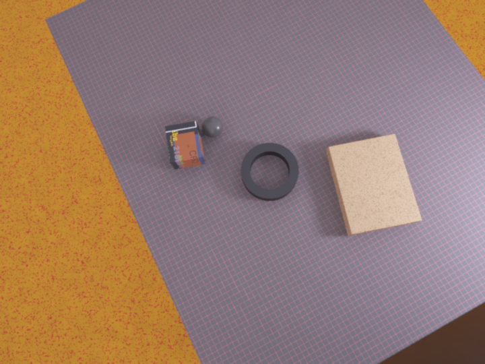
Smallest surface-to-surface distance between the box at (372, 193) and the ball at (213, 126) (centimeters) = 20.8
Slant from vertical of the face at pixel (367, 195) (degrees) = 90
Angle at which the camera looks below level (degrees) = 76
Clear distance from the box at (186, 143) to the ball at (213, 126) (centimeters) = 0.7
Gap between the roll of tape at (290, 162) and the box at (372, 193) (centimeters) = 6.4
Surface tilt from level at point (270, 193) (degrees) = 0
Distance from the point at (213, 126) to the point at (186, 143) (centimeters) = 6.3
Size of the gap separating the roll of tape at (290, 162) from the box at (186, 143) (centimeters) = 7.4
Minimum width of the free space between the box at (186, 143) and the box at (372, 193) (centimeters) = 24.2
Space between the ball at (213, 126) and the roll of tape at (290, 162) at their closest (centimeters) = 6.7
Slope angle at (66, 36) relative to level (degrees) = 0
